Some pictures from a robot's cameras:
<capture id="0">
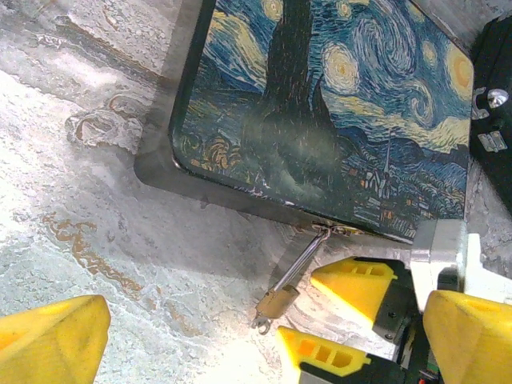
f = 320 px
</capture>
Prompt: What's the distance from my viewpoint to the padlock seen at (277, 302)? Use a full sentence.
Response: Looking through the camera, the padlock seen at (277, 302) is about 23.5 cm away.

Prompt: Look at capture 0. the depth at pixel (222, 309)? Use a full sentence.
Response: The estimated depth of pixel (222, 309) from the camera is 23.1 cm.

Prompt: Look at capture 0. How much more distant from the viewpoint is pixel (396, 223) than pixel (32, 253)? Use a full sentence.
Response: Pixel (396, 223) sits deeper in the scene than pixel (32, 253), by 3.4 cm.

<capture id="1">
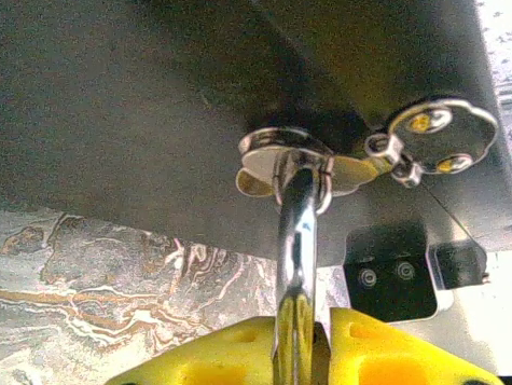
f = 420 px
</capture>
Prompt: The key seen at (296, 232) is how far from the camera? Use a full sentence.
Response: The distance from the camera to the key seen at (296, 232) is 6.8 cm.

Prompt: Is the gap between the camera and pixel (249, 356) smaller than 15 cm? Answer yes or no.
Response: Yes.

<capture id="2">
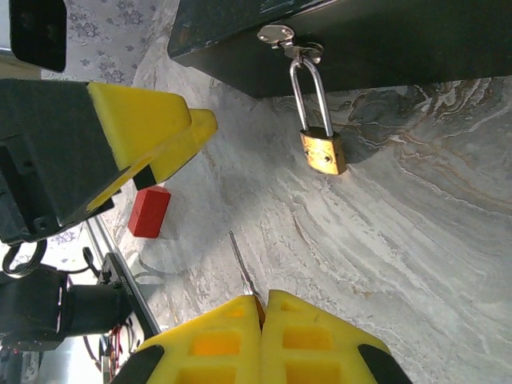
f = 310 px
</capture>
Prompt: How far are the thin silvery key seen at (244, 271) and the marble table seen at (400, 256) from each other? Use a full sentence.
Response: The estimated distance from the marble table seen at (400, 256) to the thin silvery key seen at (244, 271) is 12.5 cm.

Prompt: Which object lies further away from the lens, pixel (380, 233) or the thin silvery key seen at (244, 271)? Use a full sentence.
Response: Between pixel (380, 233) and the thin silvery key seen at (244, 271), the greater distance from the camera belongs to the thin silvery key seen at (244, 271).

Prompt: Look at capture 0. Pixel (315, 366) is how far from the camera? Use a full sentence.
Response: Pixel (315, 366) lies at roughly 17.9 cm from the camera.

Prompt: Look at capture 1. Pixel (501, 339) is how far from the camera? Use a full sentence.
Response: Along the camera's viewing axis, pixel (501, 339) is 62.1 cm out.

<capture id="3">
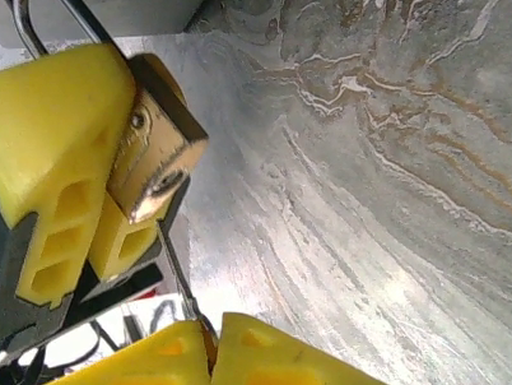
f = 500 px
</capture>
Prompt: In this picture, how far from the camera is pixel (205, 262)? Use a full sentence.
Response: The picture puts pixel (205, 262) at a depth of 25.6 cm.

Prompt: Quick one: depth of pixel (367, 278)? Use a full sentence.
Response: Relative to the camera, pixel (367, 278) sits at a depth of 13.0 cm.

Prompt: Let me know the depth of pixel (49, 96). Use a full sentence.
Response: From where the picture was taken, pixel (49, 96) is about 9.9 cm away.

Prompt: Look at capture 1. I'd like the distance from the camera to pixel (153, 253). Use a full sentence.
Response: The estimated depth of pixel (153, 253) from the camera is 14.6 cm.

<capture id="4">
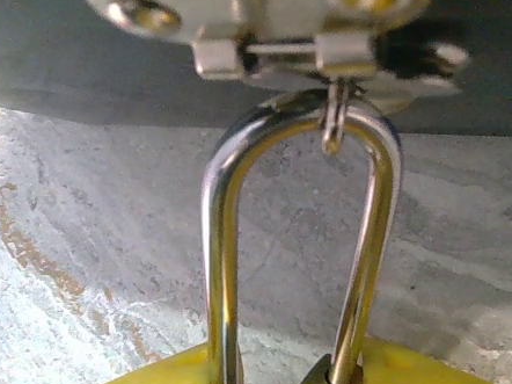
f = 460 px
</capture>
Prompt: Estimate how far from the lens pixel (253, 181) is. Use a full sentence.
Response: The distance from the camera to pixel (253, 181) is 11.8 cm.

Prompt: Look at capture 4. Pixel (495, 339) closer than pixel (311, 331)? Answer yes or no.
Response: Yes.

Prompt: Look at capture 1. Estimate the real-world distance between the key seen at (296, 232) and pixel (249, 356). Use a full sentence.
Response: distance from the key seen at (296, 232) to pixel (249, 356) is roughly 2.3 cm

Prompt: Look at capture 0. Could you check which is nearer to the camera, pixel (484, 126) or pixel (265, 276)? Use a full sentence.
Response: Of pixel (484, 126) and pixel (265, 276), the camera is closer to pixel (265, 276).

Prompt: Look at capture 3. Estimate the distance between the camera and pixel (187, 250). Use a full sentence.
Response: From where the picture was taken, pixel (187, 250) is about 28.6 cm away.

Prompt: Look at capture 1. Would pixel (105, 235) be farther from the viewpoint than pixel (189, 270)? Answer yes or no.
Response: No.

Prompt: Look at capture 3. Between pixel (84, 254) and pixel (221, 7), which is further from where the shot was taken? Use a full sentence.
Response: Between pixel (221, 7) and pixel (84, 254), the object deeper in the scene is pixel (221, 7).

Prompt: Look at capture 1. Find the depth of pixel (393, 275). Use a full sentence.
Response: The camera sees pixel (393, 275) at a depth of 18.4 cm.

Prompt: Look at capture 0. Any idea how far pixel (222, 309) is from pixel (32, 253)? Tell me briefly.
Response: Straight-line distance, pixel (222, 309) to pixel (32, 253): 12.6 cm.

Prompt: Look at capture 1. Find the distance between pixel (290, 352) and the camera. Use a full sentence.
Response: From the lens, pixel (290, 352) is about 6.4 cm away.

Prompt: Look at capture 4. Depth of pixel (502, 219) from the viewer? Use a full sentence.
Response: Along the camera's viewing axis, pixel (502, 219) is 8.8 cm out.

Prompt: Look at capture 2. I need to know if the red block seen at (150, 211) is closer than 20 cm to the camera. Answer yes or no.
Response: No.

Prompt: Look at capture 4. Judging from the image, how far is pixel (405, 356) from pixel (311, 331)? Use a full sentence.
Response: Pixel (405, 356) and pixel (311, 331) sit about 3.2 cm from each other.

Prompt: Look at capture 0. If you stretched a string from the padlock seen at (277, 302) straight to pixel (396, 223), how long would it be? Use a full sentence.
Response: From the padlock seen at (277, 302) to pixel (396, 223) it is 10.2 cm.

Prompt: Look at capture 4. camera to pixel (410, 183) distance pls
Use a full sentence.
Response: Relative to the camera, pixel (410, 183) sits at a depth of 9.8 cm.

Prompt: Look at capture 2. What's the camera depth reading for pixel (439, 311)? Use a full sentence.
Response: The distance from the camera to pixel (439, 311) comes out to 14.8 cm.

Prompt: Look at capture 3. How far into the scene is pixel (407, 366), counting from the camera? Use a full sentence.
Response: Pixel (407, 366) appears at a camera distance of 12.0 cm.

